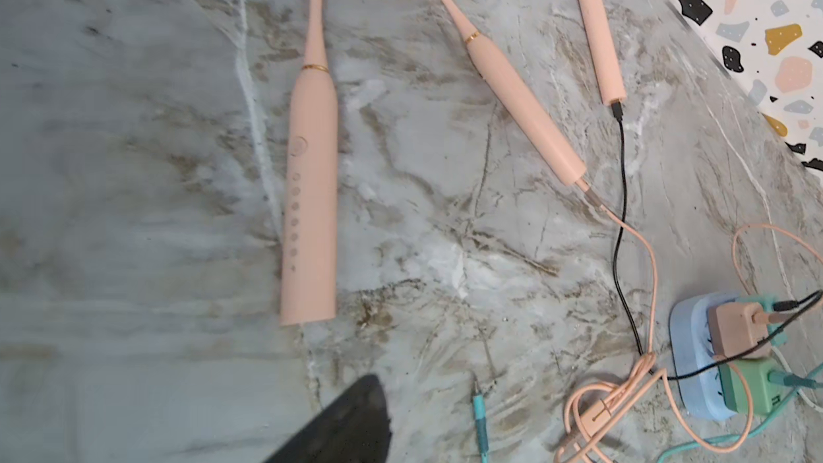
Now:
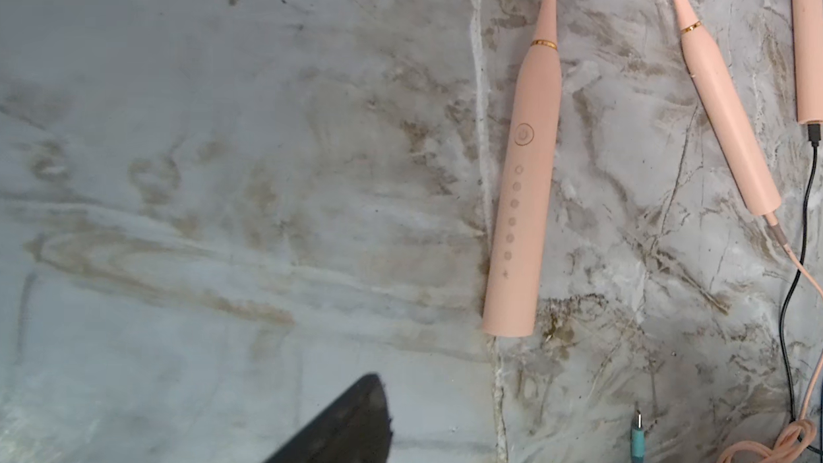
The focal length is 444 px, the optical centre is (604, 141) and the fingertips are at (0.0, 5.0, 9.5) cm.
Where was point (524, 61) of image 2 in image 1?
[295, 85]
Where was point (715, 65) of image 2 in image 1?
[501, 66]
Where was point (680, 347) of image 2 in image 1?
[512, 312]
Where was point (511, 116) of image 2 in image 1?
[288, 135]
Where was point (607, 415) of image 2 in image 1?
[439, 385]
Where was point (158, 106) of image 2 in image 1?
out of view
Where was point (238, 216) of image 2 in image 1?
out of view
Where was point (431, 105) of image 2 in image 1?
[200, 137]
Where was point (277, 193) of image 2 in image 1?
[26, 238]
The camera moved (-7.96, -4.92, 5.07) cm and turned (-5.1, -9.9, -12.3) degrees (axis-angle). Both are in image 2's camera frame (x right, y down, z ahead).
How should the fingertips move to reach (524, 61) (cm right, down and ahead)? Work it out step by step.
In image 1: (295, 85)
Lens distortion: small
With the camera's turn undone = (295, 85) rotated by (5.1, 9.9, 12.3) degrees = (413, -1)
Disparity in x = 413 - 524 = -111 px
Pixels from centre = 413 - 604 = -191 px
Depth = (focal length * move right - pixels from centre * move ahead) / disparity = (444 * (-7.96) - (-191) * 5.07) / (-111) = (-3534.24 - (-968.37)) / (-111) = -2565.87 / (-111) = 23.1 cm
Right of the camera ~ -4.2 cm
Down from the camera ~ -3.9 cm
Offset = (right, down, depth) - fingertips = (-4.2, -3.9, 23.1) - (0.0, 5.0, 9.5) = (-4.2, -8.9, 13.6) cm
Between the fingers? no
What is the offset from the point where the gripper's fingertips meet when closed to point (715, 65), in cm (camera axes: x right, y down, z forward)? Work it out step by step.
In image 1: (501, 66)
Lens distortion: small
With the camera's turn undone = (501, 66) rotated by (5.1, 9.9, 12.3) degrees = (600, 15)
Disparity in x = 600 - 715 = -115 px
Pixels from centre = 600 - 604 = -4 px
Depth = (focal length * move right - pixels from centre * move ahead) / disparity = (444 * (-7.96) - (-4) * 5.07) / (-115) = (-3534.24 - (-20.28)) / (-115) = -3513.96 / (-115) = 30.6 cm
Right of the camera ~ 7.6 cm
Down from the camera ~ -4.9 cm
Offset = (right, down, depth) - fingertips = (7.6, -4.9, 30.6) - (0.0, 5.0, 9.5) = (7.6, -9.9, 21.1) cm
Between the fingers? no
